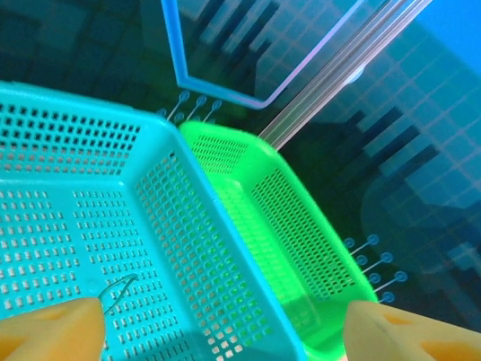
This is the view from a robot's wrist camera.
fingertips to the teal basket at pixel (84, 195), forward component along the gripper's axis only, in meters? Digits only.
0.312

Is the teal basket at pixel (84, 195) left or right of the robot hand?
left

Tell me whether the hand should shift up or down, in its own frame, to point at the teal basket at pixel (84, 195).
down

